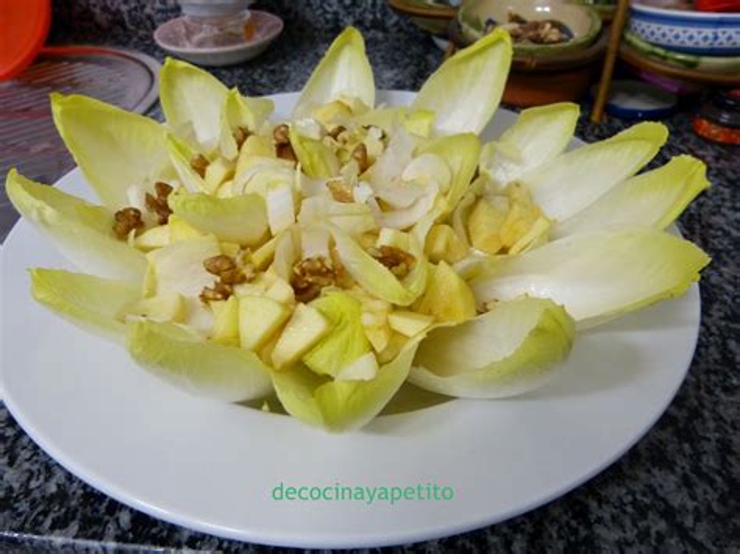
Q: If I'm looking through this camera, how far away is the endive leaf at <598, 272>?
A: 446 millimetres.
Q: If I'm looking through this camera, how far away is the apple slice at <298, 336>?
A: 421 millimetres.
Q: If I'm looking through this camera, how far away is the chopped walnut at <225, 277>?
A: 449 millimetres.
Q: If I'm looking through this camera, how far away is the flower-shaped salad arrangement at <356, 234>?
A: 471 millimetres.
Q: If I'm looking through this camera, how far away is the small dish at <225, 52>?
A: 793 millimetres.
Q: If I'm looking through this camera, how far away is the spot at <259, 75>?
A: 815 millimetres.
